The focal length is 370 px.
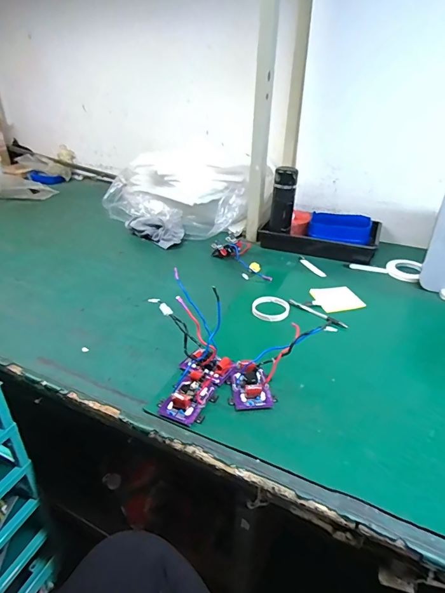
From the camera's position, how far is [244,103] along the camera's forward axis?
158.0cm

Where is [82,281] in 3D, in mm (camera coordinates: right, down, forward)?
(-399, -43, 1057)

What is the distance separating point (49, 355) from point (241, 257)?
63.4cm

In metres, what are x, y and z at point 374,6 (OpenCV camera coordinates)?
(0.439, -0.842, 1.075)

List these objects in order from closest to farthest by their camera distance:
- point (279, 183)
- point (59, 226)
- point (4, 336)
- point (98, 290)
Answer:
1. point (4, 336)
2. point (98, 290)
3. point (279, 183)
4. point (59, 226)

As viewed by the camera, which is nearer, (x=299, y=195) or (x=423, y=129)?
(x=423, y=129)

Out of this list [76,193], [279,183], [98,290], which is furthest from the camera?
[76,193]

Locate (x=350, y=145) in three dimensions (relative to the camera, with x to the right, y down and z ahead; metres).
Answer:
(0.441, -0.519, 1.278)

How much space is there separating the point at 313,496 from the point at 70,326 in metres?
0.631

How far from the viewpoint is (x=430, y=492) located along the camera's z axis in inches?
20.18

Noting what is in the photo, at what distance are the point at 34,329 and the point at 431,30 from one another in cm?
136.3

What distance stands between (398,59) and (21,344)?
1.329m

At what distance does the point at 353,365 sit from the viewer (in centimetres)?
73.0

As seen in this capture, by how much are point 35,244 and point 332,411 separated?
45.14 inches

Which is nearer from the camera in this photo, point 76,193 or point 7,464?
point 7,464

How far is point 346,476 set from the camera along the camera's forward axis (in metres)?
0.537

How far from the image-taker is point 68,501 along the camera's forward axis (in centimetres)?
96.4

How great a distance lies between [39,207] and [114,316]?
1.030 m

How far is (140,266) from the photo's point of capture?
3.676 ft

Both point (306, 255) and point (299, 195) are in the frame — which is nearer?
point (306, 255)

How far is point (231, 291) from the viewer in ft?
3.143

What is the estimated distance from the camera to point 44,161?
1962mm

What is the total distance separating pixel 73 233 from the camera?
4.654ft
